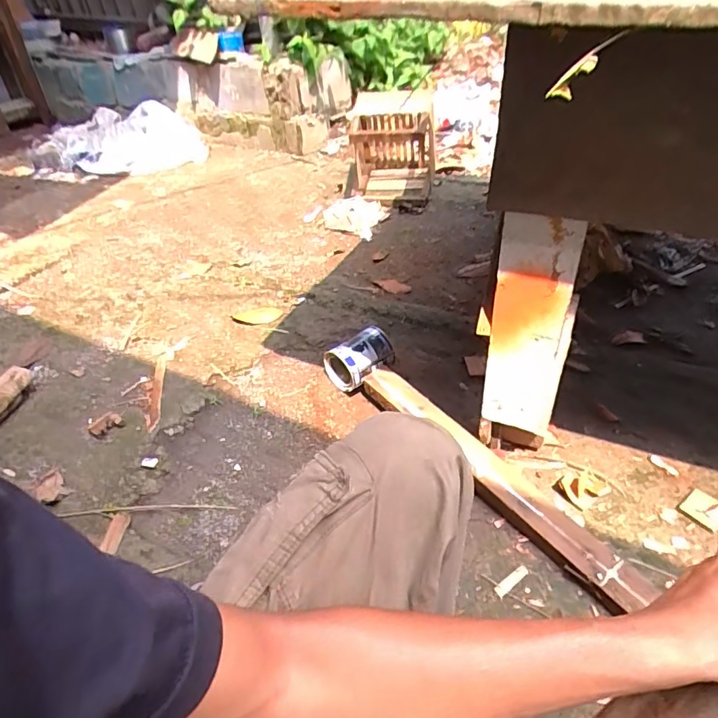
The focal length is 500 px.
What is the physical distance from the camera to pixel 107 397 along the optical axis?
1.151 meters

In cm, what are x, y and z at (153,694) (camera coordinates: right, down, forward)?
(-9.5, 15.4, 22.9)

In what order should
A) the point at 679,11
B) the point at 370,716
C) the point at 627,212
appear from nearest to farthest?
the point at 370,716, the point at 679,11, the point at 627,212

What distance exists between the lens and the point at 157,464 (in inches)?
39.50

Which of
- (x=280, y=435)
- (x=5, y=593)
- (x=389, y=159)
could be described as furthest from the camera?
(x=389, y=159)

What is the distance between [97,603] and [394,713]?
176 mm

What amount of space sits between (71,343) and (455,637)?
4.348 ft

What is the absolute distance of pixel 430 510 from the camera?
0.362m

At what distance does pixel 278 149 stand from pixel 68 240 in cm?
114.3

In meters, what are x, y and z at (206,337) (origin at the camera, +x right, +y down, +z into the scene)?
(-0.401, -0.058, 1.311)

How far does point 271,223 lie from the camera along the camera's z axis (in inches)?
68.97

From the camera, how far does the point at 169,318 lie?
54.38 inches

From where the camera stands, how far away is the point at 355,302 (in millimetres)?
1386

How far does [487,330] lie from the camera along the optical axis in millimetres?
791

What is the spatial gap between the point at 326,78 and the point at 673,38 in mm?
2389

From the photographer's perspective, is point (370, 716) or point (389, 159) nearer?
point (370, 716)

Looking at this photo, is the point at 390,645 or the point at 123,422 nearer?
the point at 390,645

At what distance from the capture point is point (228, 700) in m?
0.262

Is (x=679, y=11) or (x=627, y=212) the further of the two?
(x=627, y=212)

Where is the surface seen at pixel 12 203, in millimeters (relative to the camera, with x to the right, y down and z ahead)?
(-1594, -717, 2295)

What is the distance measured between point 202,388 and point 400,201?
3.560 feet

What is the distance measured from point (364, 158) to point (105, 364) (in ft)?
4.269

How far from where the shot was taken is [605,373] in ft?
3.580
